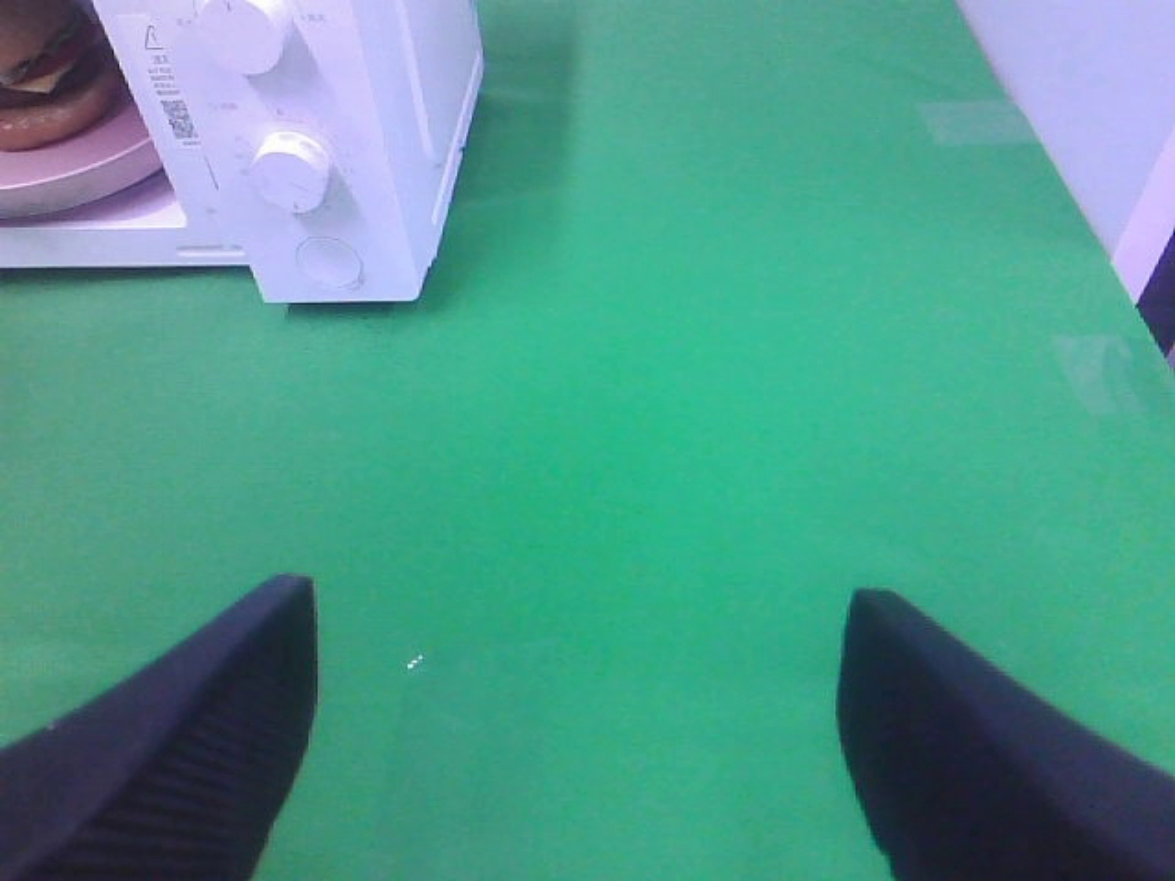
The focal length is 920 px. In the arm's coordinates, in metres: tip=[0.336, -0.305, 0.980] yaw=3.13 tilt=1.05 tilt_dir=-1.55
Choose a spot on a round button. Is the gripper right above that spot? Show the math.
Round button: at (243, 32)
Going straight down, the gripper lands: below the image
Gap right in the image: about -0.150 m
Gap up in the image: about 0.331 m
Image right, in the arm's axes = (cos(yaw), sin(yaw)) = (cos(3.13), sin(3.13)) = (-1.000, 0.012)
Image up, in the arm's axes = (-sin(yaw), cos(yaw)) = (-0.012, -1.000)
Move = gap right * image right + gap up * image up = -0.150 * (-1.000, 0.012) + 0.331 * (-0.012, -1.000) = (0.146, -0.333) m
New position = tip + move = (0.336, -0.305) + (0.146, -0.333) = (0.482, -0.638) m
Distance to move = sqrt(0.146^2 + (-0.333)^2) = 0.364 m
Lined up (within 0.02 m)? 0.364 >= 0.02, so no
